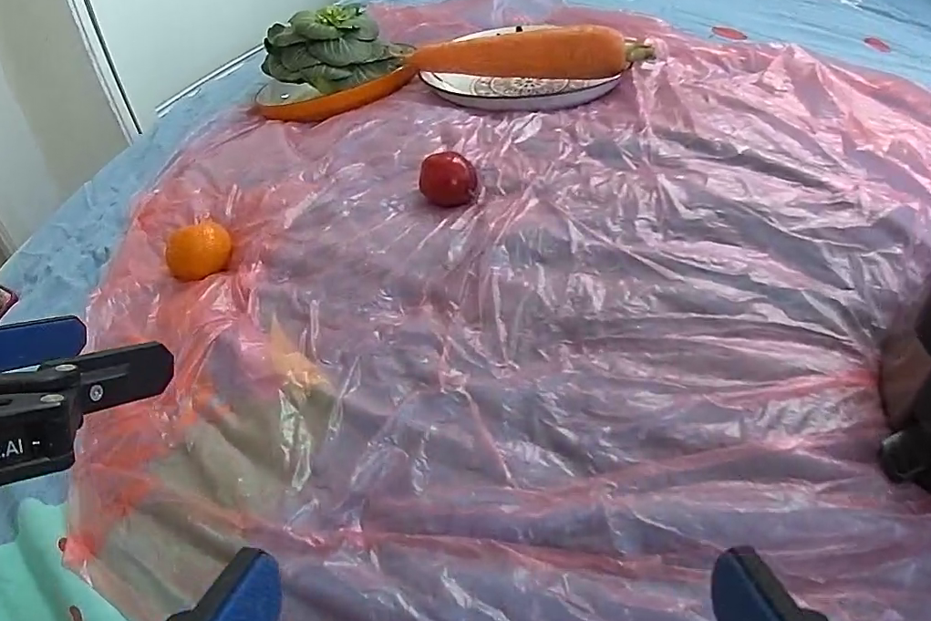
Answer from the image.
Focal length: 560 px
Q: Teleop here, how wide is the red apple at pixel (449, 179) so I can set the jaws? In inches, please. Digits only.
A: 1.4
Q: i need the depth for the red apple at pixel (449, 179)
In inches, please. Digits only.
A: 12.4
